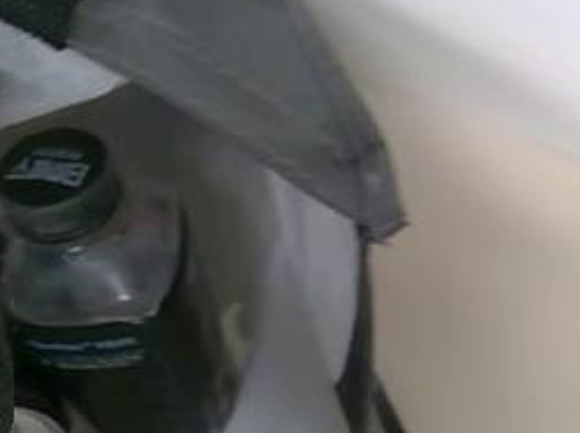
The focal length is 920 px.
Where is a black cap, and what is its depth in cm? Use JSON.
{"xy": [57, 178], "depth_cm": 30.1}
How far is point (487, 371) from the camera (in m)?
0.436
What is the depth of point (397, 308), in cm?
46.0
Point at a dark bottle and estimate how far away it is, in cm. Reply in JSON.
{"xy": [110, 306], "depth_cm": 31.7}
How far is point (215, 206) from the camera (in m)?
0.498
